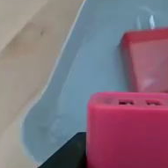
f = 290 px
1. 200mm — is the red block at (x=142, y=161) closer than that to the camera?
Yes.
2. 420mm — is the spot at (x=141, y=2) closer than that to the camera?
Yes.
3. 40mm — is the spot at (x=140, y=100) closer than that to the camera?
No.
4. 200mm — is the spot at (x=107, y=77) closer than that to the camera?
No.
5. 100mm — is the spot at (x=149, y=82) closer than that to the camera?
No.
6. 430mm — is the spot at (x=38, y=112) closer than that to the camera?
Yes.
